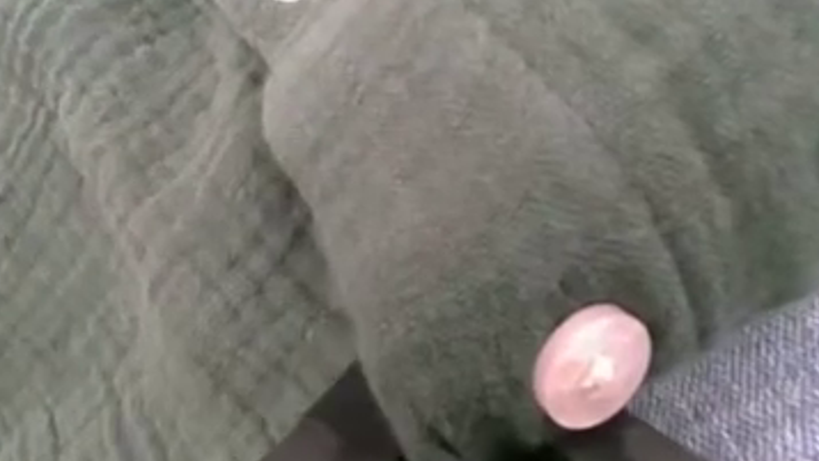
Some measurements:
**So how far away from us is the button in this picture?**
The camera depth at the button is 2.8 inches.

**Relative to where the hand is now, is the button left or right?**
To bring the tool in line with the button, nudge it right.

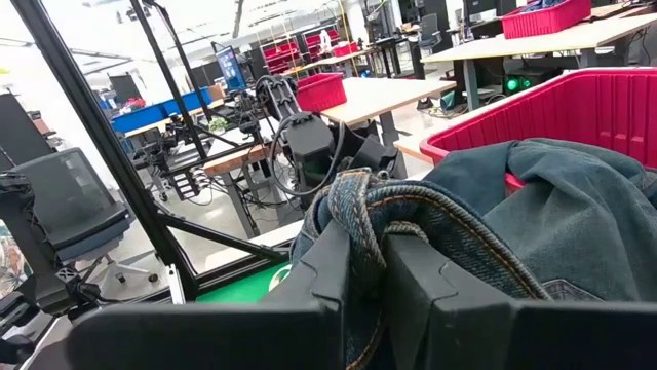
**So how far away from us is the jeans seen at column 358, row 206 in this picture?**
The camera depth at the jeans seen at column 358, row 206 is 3.7 inches.

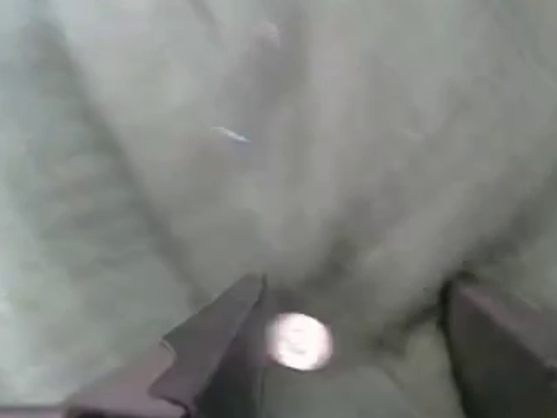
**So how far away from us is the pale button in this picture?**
The camera depth at the pale button is 4.2 inches.

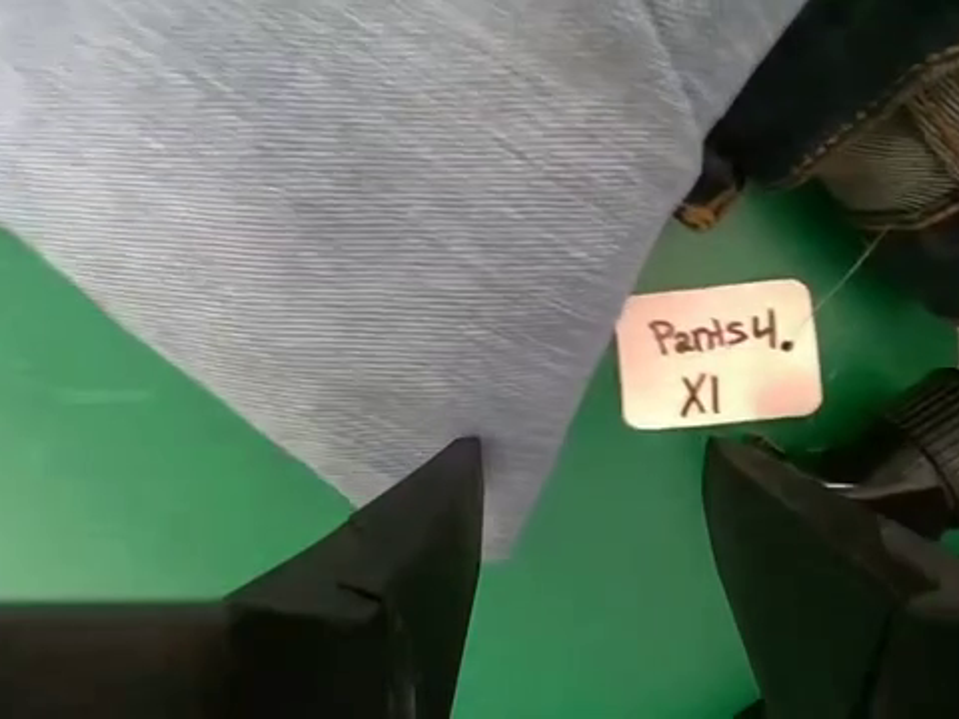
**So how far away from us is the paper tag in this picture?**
The camera depth at the paper tag is 6.5 inches.

